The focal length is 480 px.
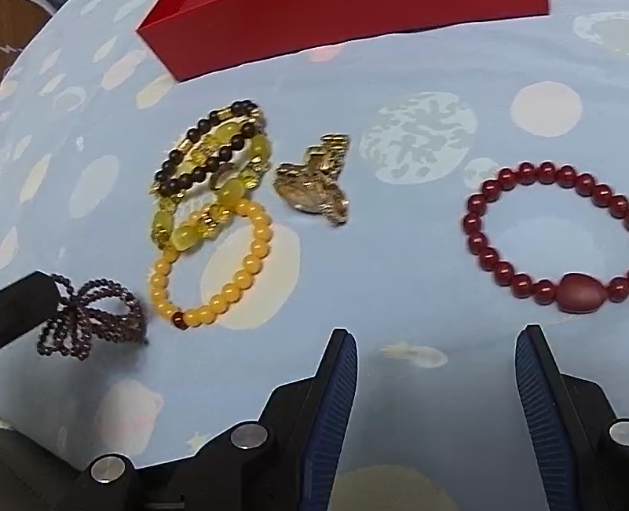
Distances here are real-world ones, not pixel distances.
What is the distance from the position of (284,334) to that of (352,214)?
0.05 metres

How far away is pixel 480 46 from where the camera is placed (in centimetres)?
20.5

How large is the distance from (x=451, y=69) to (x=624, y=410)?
16.2cm

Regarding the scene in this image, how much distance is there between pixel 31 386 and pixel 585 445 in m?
0.28

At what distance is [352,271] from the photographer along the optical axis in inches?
7.10

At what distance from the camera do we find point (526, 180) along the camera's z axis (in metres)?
0.16

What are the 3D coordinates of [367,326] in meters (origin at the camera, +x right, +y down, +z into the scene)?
(0.018, 0.024, 0.167)

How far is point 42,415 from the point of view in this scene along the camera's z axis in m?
0.23

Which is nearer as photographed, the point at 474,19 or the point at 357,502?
the point at 357,502

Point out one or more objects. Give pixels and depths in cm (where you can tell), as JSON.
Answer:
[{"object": "pale yellow-green chunky bead bracelet", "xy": [214, 199]}, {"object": "orange-yellow round-bead bracelet", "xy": [218, 270]}, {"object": "dark purple multi-strand beaded bracelet", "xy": [90, 316]}, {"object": "small gold wristwatch", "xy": [316, 177], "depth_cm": 19.3}]

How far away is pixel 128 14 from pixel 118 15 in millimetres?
26

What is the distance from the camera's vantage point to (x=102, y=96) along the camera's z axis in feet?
1.18

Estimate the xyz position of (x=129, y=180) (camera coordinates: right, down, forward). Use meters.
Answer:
(-0.114, -0.043, 0.278)

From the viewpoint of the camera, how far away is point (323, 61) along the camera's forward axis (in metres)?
0.25

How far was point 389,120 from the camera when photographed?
0.21 metres

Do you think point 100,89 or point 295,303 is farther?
point 100,89

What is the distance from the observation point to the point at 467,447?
134 mm

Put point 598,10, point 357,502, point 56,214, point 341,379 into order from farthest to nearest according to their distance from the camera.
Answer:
1. point 56,214
2. point 598,10
3. point 357,502
4. point 341,379
